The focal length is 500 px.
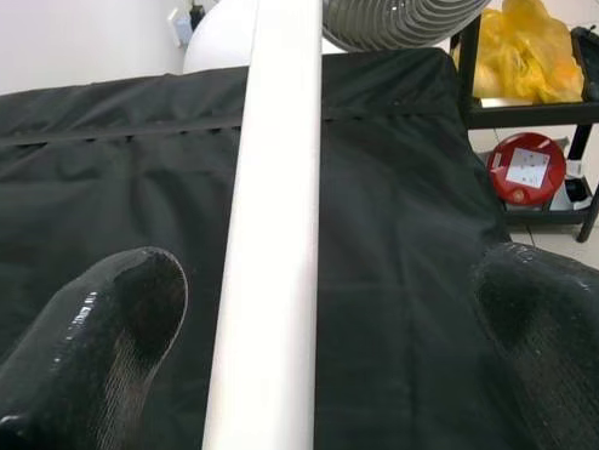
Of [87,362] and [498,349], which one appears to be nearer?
[87,362]

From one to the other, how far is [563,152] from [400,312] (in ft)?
3.442

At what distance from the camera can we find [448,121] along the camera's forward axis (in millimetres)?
414

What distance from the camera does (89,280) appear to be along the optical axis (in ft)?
0.241

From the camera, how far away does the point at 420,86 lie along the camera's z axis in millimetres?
463

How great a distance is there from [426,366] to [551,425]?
15.5 cm

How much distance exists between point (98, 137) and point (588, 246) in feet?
3.735

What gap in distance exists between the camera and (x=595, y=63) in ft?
3.225

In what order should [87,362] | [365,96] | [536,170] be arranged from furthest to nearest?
[536,170]
[365,96]
[87,362]

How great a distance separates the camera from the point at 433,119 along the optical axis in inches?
16.34

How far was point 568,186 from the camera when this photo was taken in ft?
3.823

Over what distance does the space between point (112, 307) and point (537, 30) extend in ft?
3.569

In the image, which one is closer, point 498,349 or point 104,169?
point 498,349

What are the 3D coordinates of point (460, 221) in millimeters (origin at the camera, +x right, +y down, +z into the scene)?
(101, -2, 309)

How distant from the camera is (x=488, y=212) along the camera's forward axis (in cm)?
31.4

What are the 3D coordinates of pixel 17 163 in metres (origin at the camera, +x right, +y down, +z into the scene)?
(-0.239, -0.053, 0.405)

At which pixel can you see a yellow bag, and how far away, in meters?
[523,41], 0.956 meters

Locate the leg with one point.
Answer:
[274, 255]

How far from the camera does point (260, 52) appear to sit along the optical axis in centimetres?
23.4
